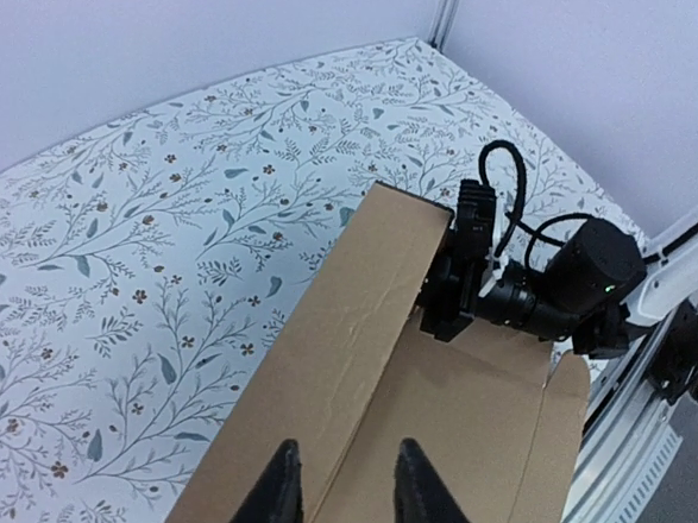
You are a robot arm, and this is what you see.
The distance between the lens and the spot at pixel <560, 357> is 42.1cm.
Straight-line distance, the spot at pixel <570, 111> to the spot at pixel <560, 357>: 50.1cm.
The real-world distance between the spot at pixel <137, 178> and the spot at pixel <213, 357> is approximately 27.4cm.
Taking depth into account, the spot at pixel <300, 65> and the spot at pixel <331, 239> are 38.9cm apart.
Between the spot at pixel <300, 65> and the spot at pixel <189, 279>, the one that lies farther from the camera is the spot at pixel <300, 65>.
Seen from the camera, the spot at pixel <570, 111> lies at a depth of 66.4cm.
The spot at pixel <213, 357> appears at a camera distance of 38.4cm.
